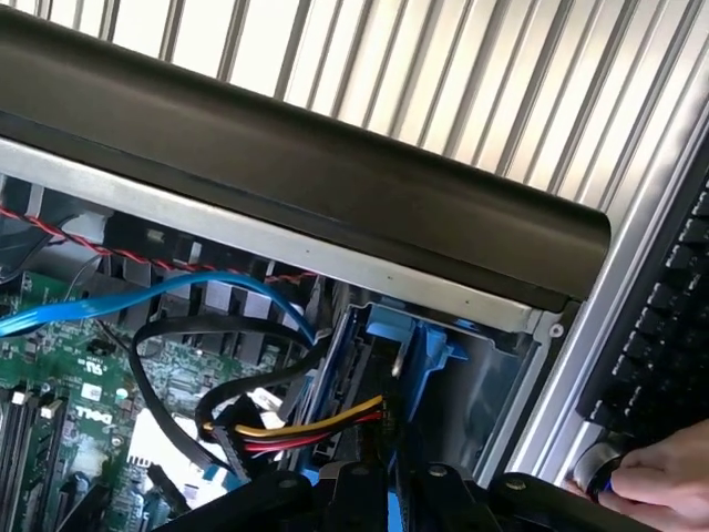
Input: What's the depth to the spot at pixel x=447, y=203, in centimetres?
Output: 14.0
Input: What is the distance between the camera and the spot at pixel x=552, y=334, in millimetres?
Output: 150
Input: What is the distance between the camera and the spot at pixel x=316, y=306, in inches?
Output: 8.6
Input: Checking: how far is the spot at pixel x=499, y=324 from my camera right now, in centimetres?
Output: 14.9
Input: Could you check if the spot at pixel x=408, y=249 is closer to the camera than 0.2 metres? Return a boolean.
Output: True
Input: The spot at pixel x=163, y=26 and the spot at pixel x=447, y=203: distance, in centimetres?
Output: 25.1
